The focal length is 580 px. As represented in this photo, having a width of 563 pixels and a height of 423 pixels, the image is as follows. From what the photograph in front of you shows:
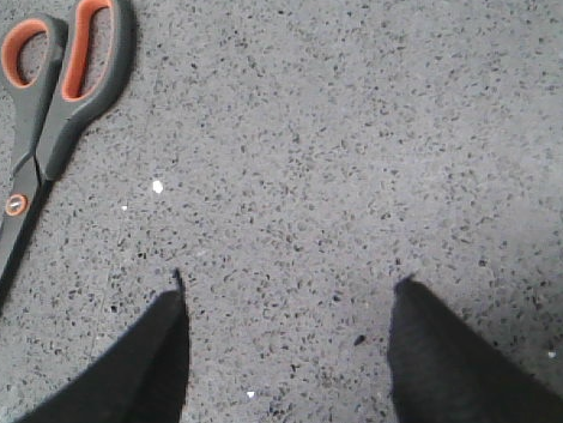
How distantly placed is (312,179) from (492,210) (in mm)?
73

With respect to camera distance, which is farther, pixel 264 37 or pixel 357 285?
pixel 264 37

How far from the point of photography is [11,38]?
1.044 feet

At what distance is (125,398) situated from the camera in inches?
3.09

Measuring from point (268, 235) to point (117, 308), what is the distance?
0.238 feet

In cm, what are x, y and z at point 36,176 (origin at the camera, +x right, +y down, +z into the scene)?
(-11.7, -1.7, 28.3)

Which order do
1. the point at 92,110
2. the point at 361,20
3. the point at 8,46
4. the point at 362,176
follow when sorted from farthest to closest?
the point at 8,46 → the point at 92,110 → the point at 361,20 → the point at 362,176

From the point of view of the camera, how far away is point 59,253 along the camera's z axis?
10.84 inches

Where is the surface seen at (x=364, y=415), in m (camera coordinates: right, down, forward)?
(0.030, 0.072, 0.214)

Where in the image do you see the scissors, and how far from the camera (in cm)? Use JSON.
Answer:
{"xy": [44, 146], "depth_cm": 28.5}

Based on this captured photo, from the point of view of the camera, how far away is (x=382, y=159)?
0.241 m

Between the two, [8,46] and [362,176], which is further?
[8,46]

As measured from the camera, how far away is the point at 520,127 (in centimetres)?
22.7

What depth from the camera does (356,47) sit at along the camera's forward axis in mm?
262

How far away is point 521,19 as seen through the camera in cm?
24.2

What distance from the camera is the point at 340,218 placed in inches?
9.40

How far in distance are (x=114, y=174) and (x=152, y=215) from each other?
3.1 centimetres

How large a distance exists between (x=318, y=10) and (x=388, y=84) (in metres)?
0.056
